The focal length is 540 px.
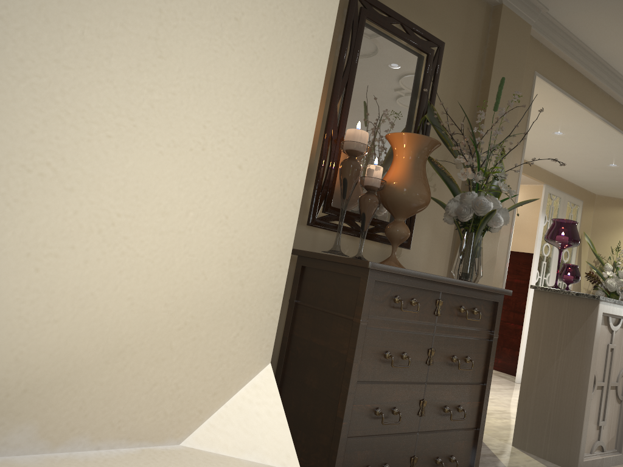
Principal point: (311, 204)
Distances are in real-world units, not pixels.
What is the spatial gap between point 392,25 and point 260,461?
2.16m

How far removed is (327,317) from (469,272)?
2.20ft

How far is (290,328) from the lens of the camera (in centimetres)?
196

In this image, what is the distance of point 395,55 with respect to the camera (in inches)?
94.3

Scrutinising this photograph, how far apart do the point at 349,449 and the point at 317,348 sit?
330 mm

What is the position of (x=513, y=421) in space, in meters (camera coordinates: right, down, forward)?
(1.31, 1.41, 3.50)

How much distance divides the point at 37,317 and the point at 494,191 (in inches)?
84.1

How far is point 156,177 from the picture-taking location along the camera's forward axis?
425mm

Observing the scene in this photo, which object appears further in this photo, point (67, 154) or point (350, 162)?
point (350, 162)

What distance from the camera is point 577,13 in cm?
298

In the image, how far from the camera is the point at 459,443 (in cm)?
205

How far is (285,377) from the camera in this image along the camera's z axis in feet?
6.36

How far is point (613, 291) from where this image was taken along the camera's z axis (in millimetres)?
5480

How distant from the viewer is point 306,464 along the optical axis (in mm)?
1761

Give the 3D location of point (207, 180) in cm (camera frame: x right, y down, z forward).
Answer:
(-9, -2, 45)

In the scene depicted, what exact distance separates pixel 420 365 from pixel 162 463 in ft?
5.31

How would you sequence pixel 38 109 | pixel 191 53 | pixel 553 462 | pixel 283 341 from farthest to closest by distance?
1. pixel 553 462
2. pixel 283 341
3. pixel 191 53
4. pixel 38 109

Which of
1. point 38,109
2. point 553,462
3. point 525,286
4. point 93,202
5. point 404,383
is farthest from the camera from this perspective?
point 525,286

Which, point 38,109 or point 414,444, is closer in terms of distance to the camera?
point 38,109

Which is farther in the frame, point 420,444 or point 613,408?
point 613,408

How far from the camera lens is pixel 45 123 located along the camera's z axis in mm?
375

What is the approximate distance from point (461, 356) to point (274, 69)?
1.80m

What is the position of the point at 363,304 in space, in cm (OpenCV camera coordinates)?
(16, 32, 170)
